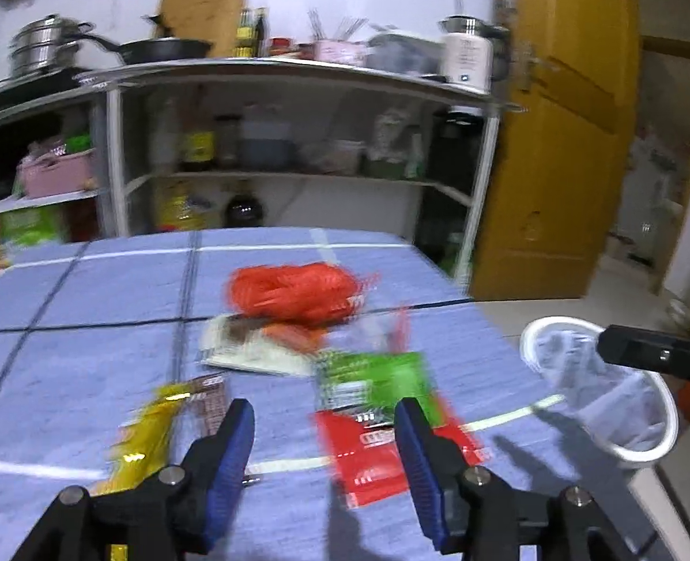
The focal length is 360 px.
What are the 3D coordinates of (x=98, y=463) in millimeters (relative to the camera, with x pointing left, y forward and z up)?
(143, 150, -104)

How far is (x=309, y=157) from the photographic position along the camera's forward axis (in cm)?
111.8

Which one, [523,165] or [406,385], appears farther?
[523,165]

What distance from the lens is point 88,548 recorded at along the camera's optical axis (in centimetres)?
4.2

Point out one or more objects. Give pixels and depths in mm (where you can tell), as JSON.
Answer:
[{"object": "green wrapper", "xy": [373, 380], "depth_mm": 223}, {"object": "orange net bag", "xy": [296, 293]}, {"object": "red wrapper", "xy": [373, 455], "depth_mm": 193}, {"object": "metal shelf", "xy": [293, 74], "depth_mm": 834}, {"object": "flat pale card", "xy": [259, 351], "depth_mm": 251}, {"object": "gold wrapper", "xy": [143, 437], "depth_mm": 157}]

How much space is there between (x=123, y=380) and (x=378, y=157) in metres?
1.091

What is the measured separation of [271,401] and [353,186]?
122.2cm

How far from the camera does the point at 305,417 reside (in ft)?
0.709

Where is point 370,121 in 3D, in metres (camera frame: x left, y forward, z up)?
(-0.103, 1.235, 0.597)

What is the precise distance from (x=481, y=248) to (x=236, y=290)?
1.116 m

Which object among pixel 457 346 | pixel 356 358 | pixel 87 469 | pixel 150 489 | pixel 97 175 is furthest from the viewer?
pixel 97 175

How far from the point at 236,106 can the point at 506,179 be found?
3.019ft

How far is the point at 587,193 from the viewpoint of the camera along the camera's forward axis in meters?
1.208

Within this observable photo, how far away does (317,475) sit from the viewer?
0.582 feet

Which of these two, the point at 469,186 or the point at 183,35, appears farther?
the point at 469,186

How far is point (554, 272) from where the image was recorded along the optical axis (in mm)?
1348

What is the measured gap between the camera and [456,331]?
329mm

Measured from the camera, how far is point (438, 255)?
4.323 ft
